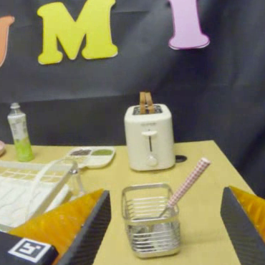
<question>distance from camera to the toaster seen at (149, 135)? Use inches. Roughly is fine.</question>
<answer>23 in</answer>
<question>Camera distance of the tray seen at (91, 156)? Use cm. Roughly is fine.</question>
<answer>73 cm</answer>
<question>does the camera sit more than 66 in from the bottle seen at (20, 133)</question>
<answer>no</answer>
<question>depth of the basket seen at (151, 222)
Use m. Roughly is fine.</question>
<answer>0.26 m</answer>
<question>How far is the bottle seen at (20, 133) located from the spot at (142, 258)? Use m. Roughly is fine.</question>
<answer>0.62 m</answer>
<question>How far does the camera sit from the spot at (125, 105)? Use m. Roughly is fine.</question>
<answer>0.92 m</answer>
